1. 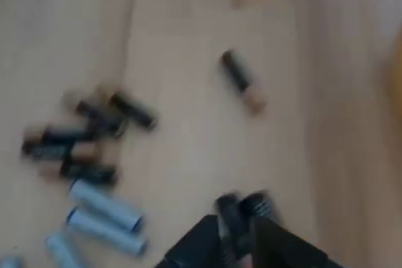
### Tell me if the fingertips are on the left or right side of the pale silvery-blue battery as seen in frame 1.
right

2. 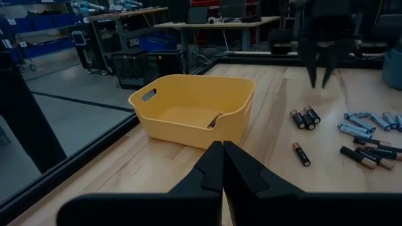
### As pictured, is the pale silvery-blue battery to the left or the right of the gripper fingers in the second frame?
right

